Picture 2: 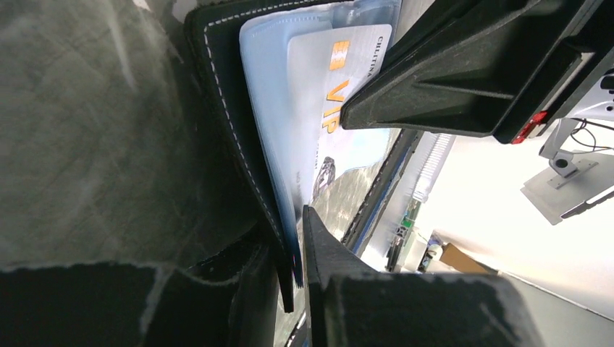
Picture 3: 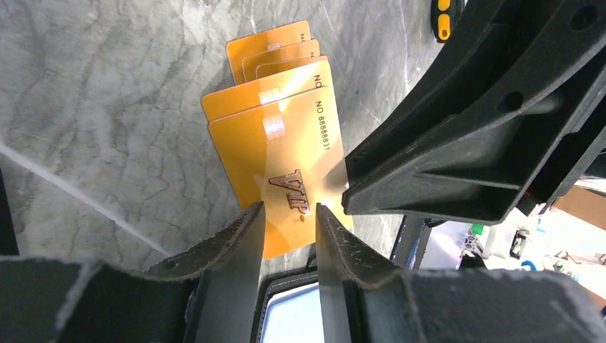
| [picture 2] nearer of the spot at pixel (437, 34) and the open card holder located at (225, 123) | the open card holder located at (225, 123) |
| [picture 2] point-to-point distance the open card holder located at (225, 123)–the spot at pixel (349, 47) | 6.9 cm |
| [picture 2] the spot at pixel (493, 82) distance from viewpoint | 14.8 cm |
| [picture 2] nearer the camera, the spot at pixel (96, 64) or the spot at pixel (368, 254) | the spot at pixel (96, 64) |
